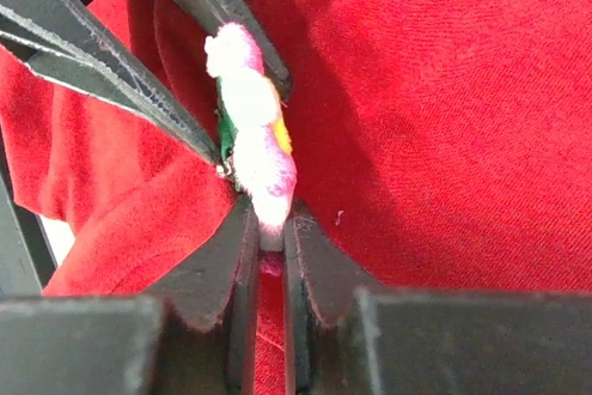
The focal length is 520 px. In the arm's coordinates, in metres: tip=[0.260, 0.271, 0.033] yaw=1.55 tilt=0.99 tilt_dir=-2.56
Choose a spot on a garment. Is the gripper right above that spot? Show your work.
Garment: at (522, 12)
Where the gripper would land: (312, 199)
Error right in the picture: about 0.060 m
Error up in the picture: about 0.051 m
Picture right, in the arm's axes = (cos(yaw), sin(yaw)) = (cos(1.55), sin(1.55)) = (0.021, 1.000)
Picture up, in the arm's axes = (-sin(yaw), cos(yaw)) = (-1.000, 0.021)
Move = error right * picture right + error up * picture up = 0.060 * (0.021, 1.000) + 0.051 * (-1.000, 0.021) = (-0.050, 0.061) m
Target = tip + move = (0.260, 0.271) + (-0.050, 0.061) = (0.210, 0.332) m
Length of the move = sqrt((-0.050)^2 + 0.061^2) = 0.079 m
Lined up (within 0.02 m)? 0.079 >= 0.02, so no
